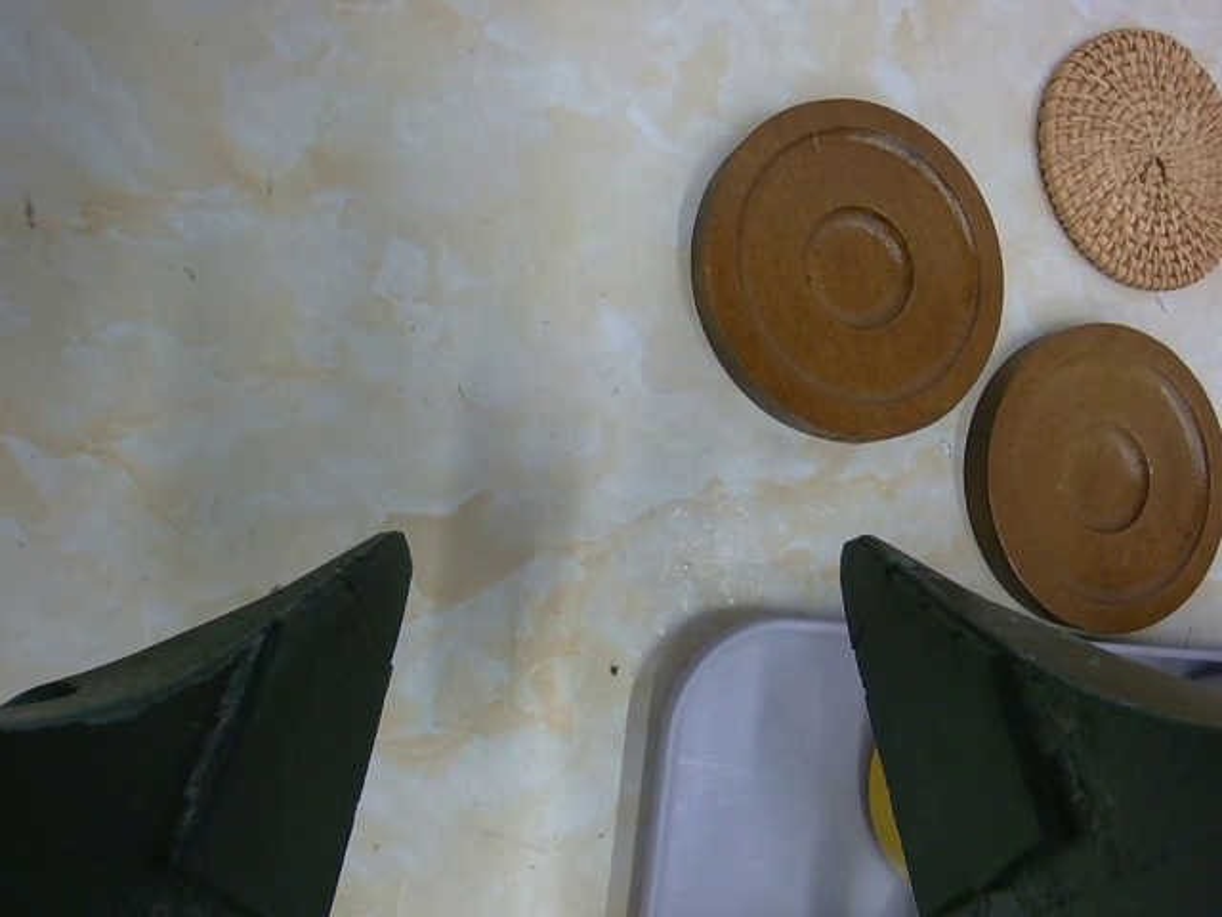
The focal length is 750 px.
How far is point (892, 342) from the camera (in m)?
0.24
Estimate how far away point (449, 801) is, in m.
0.20
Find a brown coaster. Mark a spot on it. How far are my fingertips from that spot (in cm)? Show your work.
Where the fingertips would meet: at (625, 556), depth ≈ 14.9 cm
Brown coaster: at (846, 256), depth ≈ 24.0 cm
Forward = object depth - fingertip depth = 24.0 - 14.9 = 9.1 cm
Right of the fingertips ≈ 7.2 cm
Down from the fingertips ≈ -8.5 cm
Distance = sqrt(forward^2 + right^2 + down^2) = sqrt(9.1^2 + 7.2^2 + (-8.5)^2) = 14.4 cm
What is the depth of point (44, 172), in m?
0.18
